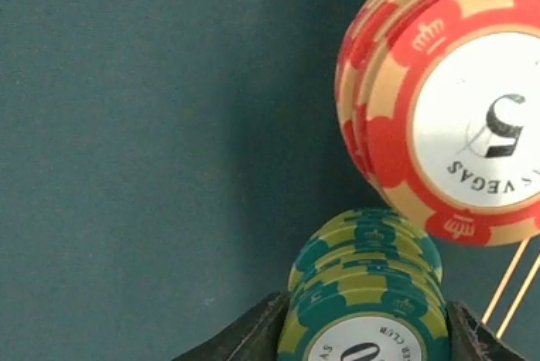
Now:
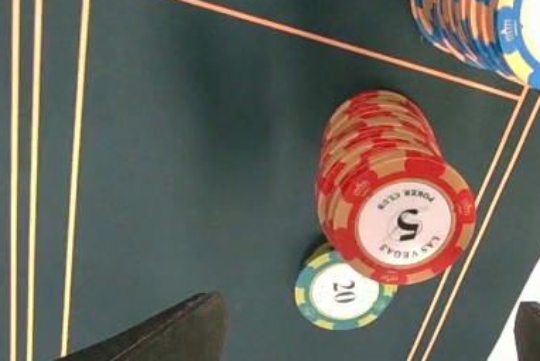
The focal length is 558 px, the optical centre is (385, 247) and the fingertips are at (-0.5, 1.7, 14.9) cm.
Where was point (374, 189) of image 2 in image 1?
[452, 41]
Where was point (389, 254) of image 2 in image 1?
[464, 182]
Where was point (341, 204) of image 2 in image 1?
[385, 69]
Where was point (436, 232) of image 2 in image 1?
out of view
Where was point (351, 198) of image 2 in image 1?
[407, 57]
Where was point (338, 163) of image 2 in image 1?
[385, 6]
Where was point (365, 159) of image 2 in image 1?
out of view
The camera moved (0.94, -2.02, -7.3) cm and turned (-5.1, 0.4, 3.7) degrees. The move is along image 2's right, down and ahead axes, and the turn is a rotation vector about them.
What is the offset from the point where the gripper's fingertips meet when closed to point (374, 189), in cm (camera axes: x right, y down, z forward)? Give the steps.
Match in image 1: (452, 41)
Lens distortion: small
Without the rotation = (452, 41) rotated by (5.1, -0.4, -3.7) degrees = (435, -21)
Disparity in y = -21 − 189 = -210 px
Pixels from centre = -21 − 247 = -268 px
Depth = (focal length × move down − pixels from centre × move ahead) / disparity = (558 × (-2.02) − (-268) × (-7.3)) / (-210) = (-1127.16 − 1956.4) / (-210) = -3083.56 / (-210) = 14.7 cm
Right of the camera = (x − centre x) × depth / focal length = (374 − 385) × 14.7 / 558 = -0.3 cm
Down from the camera = (y − centre y) × depth / focal length = (189 − 247) × 14.7 / 558 = -1.5 cm
From the fingertips = (right, down, depth) − fingertips = (-0.3, -1.5, 14.7) − (-0.5, 1.7, 14.9) = (0.2, -3.2, -0.2) cm
Would the fingertips close on that exact spot? no
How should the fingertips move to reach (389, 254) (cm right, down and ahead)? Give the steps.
Match in image 1: (464, 182)
Lens distortion: small
Without the rotation = (464, 182) rotated by (5.1, -0.4, -3.7) degrees = (455, 126)
Disparity in y = 126 − 254 = -128 px
Pixels from centre = 126 − 247 = -121 px
Depth = (focal length × move down − pixels from centre × move ahead) / disparity = (558 × (-2.02) − (-121) × (-7.3)) / (-128) = (-1127.16 − 883.3) / (-128) = -2010.46 / (-128) = 15.7 cm
Right of the camera = (x − centre x) × depth / focal length = (389 − 385) × 15.7 / 558 = 0.1 cm
Down from the camera = (y − centre y) × depth / focal length = (254 − 247) × 15.7 / 558 = 0.2 cm
From the fingertips = (right, down, depth) − fingertips = (0.1, 0.2, 15.7) − (-0.5, 1.7, 14.9) = (0.6, -1.5, 0.8) cm
Would the fingertips close on that exact spot? no
